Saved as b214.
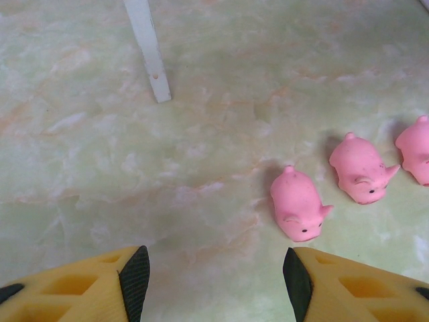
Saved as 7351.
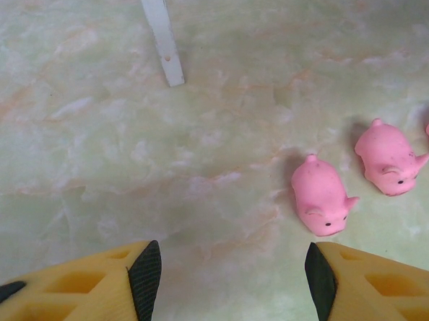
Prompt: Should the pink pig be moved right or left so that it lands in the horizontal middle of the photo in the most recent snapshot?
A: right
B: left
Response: B

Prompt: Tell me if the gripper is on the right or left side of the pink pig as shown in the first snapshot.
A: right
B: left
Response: B

